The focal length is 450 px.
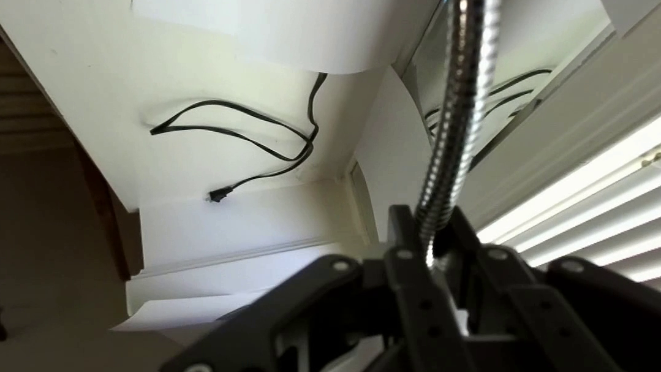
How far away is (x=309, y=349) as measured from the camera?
109 mm

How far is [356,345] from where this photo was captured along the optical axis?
4.92 inches

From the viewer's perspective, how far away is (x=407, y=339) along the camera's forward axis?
8.6 cm

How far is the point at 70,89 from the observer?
54.8cm

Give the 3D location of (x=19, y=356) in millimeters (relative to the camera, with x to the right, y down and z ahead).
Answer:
(-983, 541, 1446)

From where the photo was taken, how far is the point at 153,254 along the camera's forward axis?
0.811m

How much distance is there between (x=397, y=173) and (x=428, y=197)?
1.788 feet

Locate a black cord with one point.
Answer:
[234, 113]

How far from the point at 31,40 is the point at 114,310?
1.303 m

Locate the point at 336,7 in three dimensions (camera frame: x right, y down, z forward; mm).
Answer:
(6, -204, 514)

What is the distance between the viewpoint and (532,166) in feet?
1.169

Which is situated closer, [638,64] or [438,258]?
[438,258]

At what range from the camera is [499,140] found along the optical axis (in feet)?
1.414

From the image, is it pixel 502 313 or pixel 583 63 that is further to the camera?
pixel 583 63

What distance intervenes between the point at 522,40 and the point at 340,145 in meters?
0.343

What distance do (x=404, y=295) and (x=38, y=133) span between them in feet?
5.404

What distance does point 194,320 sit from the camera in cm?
93.2

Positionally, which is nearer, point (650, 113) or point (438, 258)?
point (438, 258)
